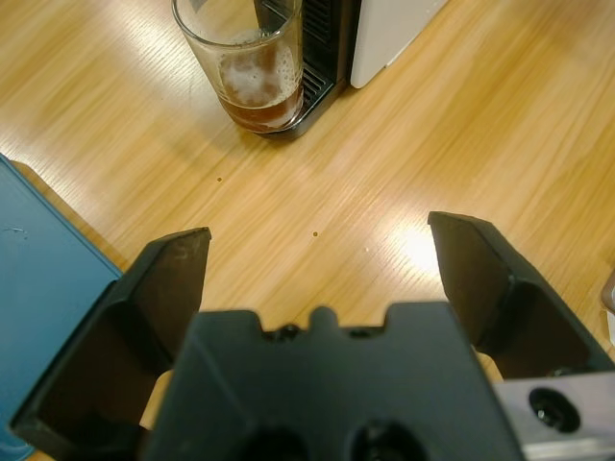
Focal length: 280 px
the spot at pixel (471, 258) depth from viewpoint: 92 millimeters
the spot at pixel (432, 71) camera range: 270 millimeters
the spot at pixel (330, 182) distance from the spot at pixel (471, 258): 172 millimeters
